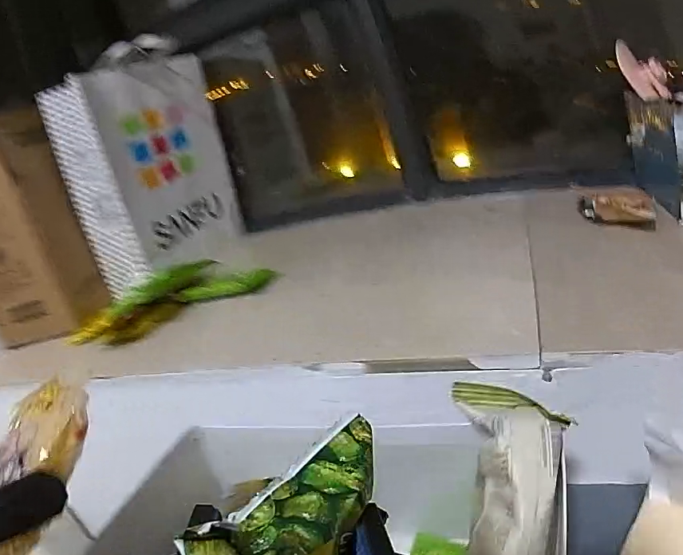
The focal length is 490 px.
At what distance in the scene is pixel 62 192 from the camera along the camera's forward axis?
2.325 ft

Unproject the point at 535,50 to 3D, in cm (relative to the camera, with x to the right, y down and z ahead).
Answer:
(33.1, -39.9, 72.6)

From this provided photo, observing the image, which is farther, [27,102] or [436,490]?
[27,102]

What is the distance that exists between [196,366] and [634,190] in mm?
695

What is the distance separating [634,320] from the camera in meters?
0.35

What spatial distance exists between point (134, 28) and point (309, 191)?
74.6 cm

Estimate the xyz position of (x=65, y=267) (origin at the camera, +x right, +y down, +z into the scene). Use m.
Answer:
(-0.437, -0.035, 0.704)

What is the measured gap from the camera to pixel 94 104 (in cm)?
67.7

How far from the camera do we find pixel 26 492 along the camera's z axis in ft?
0.42

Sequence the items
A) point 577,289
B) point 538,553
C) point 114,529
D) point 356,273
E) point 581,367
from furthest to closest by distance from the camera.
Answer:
1. point 356,273
2. point 577,289
3. point 581,367
4. point 114,529
5. point 538,553

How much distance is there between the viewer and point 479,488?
0.26 metres

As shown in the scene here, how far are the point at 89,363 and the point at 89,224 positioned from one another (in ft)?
0.93

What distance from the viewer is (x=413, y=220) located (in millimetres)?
777

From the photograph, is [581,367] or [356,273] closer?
[581,367]

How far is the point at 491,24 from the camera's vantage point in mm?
733

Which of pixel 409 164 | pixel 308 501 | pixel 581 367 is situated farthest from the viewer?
pixel 409 164

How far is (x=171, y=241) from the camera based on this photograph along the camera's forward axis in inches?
31.82

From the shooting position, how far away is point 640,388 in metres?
0.32

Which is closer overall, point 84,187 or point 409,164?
point 84,187

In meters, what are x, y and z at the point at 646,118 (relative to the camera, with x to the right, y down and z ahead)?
(0.431, -0.251, 0.576)

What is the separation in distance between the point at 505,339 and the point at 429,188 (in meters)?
0.55

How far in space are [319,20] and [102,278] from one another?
60.5 cm

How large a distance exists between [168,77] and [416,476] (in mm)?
808
